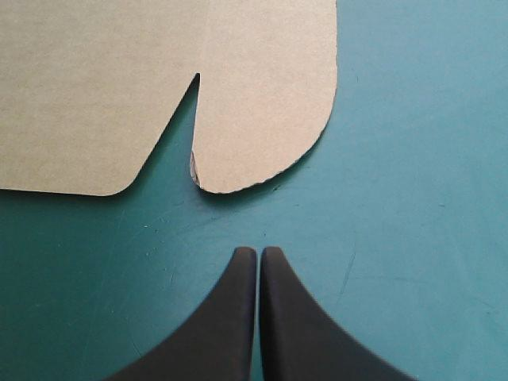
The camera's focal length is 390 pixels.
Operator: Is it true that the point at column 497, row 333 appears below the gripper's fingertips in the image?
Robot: Yes.
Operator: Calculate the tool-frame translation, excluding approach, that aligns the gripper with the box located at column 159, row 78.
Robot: It's 6.1 cm left and 4.1 cm up.
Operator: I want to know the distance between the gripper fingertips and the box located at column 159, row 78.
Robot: About 16.6 cm from the box located at column 159, row 78.
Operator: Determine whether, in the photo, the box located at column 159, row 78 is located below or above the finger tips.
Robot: The box located at column 159, row 78 appears above the finger tips in the photo.
